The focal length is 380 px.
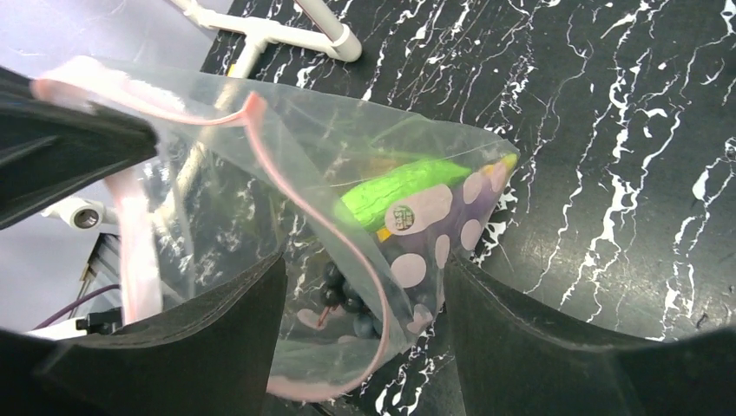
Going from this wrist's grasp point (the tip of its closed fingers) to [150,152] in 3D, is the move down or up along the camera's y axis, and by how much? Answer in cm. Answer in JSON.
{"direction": "up", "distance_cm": 4.7}

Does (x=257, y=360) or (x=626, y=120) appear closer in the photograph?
(x=257, y=360)

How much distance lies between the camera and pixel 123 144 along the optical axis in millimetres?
168

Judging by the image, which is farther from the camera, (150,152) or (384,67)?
(384,67)

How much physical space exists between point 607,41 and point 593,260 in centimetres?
22.8

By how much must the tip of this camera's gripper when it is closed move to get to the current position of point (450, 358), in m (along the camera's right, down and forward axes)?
(0.085, 0.130, 0.231)

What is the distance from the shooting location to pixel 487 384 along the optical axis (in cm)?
9.5

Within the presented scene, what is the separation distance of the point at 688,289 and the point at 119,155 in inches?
16.28

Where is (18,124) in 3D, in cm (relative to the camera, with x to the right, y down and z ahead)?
(-13.8, -3.4, 14.6)

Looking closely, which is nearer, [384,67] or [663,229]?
[663,229]

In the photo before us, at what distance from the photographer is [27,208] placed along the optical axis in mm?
161

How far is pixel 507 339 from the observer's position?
0.267 feet

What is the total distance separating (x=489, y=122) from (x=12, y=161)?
39.7 centimetres

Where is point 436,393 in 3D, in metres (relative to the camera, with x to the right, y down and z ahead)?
(0.068, 0.183, 0.379)

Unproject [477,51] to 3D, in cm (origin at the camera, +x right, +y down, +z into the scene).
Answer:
(13.1, -19.2, 44.8)

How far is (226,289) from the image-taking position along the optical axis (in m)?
0.103

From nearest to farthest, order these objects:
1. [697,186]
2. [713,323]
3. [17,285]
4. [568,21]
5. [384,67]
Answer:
1. [713,323]
2. [697,186]
3. [568,21]
4. [384,67]
5. [17,285]

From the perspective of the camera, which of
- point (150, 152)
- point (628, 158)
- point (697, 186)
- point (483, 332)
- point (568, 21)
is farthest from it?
point (568, 21)

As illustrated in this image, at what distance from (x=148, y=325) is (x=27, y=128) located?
0.128m

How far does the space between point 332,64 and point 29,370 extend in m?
0.560

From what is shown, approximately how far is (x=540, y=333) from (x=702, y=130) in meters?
0.381

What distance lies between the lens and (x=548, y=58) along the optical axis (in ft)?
1.336

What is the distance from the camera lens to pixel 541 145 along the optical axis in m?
0.389

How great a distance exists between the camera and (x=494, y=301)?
94 mm

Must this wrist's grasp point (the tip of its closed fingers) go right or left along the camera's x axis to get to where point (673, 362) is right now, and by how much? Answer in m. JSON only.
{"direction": "right", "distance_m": 0.036}

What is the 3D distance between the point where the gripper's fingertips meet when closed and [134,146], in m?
0.118

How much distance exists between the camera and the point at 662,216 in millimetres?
328
